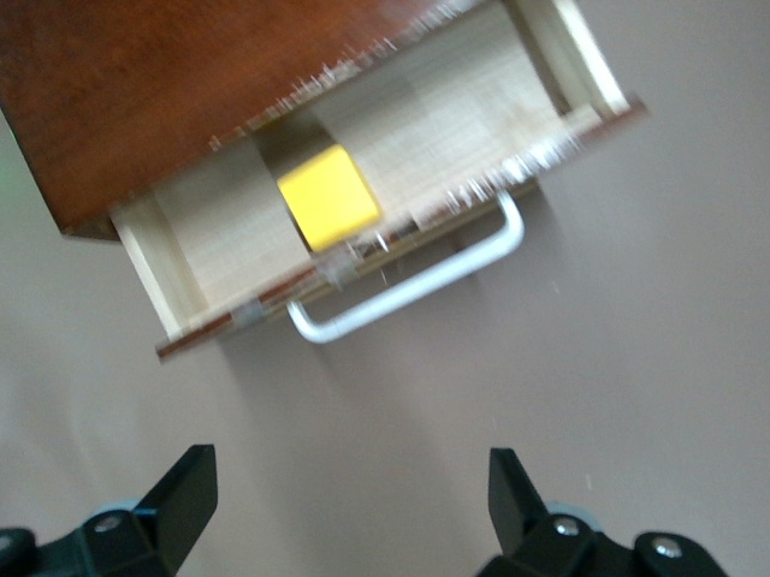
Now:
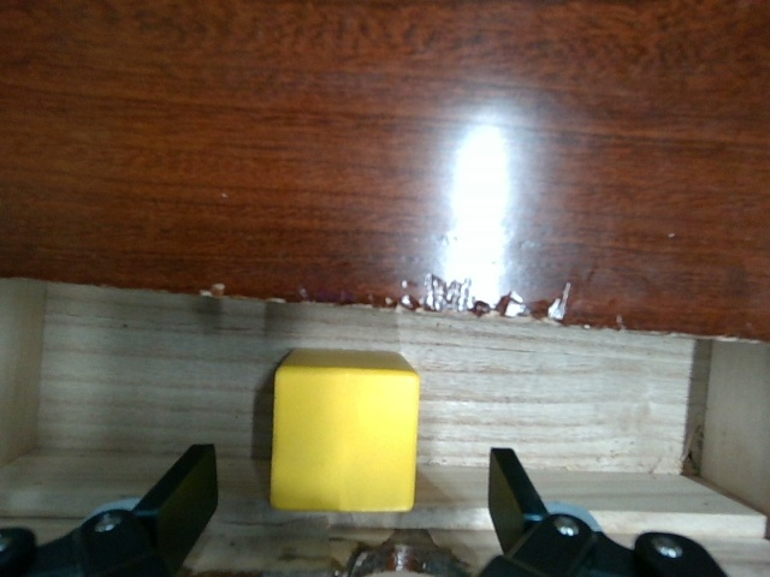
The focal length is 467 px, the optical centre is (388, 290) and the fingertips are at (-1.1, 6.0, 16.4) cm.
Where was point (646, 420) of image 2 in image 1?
[525, 116]
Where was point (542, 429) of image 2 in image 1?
[463, 161]
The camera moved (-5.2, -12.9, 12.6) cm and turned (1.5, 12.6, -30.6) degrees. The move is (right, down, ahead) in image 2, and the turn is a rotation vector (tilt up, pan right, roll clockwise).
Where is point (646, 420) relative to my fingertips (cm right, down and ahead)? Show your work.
In image 1: (525, 116)
Lens distortion: small
Without the rotation = (525, 116) rotated by (-1.5, -12.6, 30.6) degrees = (484, 200)
Shift in y = 200 - 420 = -220 px
Pixels from centre = 200 - 290 = -90 px
Depth = (focal length × move down - pixels from centre × move ahead) / shift = (467 × (-12.9) - (-90) × 12.6) / (-220) = (-6024.3 - (-1134)) / (-220) = -4890.3 / (-220) = 22.2 cm
Right of the camera = (x - centre x) × depth / focal length = (646 - 388) × 22.2 / 467 = 12.3 cm
Down from the camera = (y - centre y) × depth / focal length = (420 - 290) × 22.2 / 467 = 6.2 cm
From the fingertips = (right, down, depth) - fingertips = (12.3, 6.2, 22.2) - (-1.1, 6.0, 16.4) = (13.4, 0.2, 5.8) cm
Between the fingers? no
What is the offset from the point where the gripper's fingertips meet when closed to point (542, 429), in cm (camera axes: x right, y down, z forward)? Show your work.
In image 1: (463, 161)
Lens distortion: small
Without the rotation = (463, 161) rotated by (-1.5, -12.6, 30.6) degrees = (415, 205)
Shift in y = 205 - 429 = -224 px
Pixels from centre = 205 - 290 = -85 px
Depth = (focal length × move down - pixels from centre × move ahead) / shift = (467 × (-12.9) - (-85) × 12.6) / (-224) = (-6024.3 - (-1071)) / (-224) = -4953.3 / (-224) = 22.1 cm
Right of the camera = (x - centre x) × depth / focal length = (542 - 388) × 22.1 / 467 = 7.3 cm
Down from the camera = (y - centre y) × depth / focal length = (429 - 290) × 22.1 / 467 = 6.6 cm
From the fingertips = (right, down, depth) - fingertips = (7.3, 6.6, 22.1) - (-1.1, 6.0, 16.4) = (8.4, 0.6, 5.7) cm
Between the fingers? no
